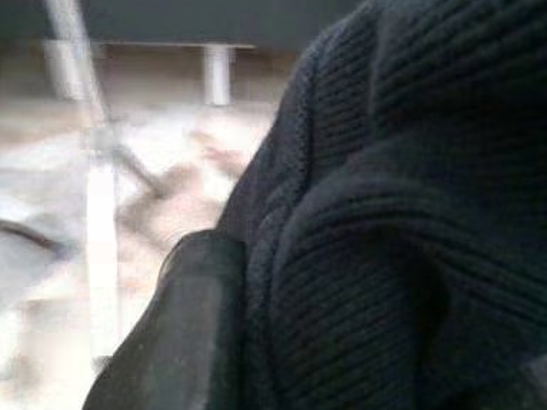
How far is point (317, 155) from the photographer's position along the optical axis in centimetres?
7.2

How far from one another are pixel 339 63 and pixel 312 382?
0.037m

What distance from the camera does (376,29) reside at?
2.56 inches

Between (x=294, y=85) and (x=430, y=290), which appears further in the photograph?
(x=294, y=85)

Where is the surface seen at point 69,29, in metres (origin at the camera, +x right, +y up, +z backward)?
(-0.254, 0.218, -0.725)

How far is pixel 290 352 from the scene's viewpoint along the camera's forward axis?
0.198 ft

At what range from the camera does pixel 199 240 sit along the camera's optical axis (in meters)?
0.084

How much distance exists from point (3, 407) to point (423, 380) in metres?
0.897

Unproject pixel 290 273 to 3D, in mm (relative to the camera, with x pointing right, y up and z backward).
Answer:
(2, -7, -62)

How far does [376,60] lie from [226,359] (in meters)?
0.036

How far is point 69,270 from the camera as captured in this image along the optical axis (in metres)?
1.003

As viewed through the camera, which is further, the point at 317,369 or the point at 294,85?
the point at 294,85

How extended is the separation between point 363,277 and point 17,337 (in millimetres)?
957

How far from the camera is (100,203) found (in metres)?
0.823

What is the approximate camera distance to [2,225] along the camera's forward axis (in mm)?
969

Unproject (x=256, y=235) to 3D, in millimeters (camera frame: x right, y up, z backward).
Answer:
(-2, -4, -78)

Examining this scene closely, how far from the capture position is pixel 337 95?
0.070 metres

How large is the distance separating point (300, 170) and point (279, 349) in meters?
0.023

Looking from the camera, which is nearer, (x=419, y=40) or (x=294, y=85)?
(x=419, y=40)

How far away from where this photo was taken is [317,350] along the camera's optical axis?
5.9 cm
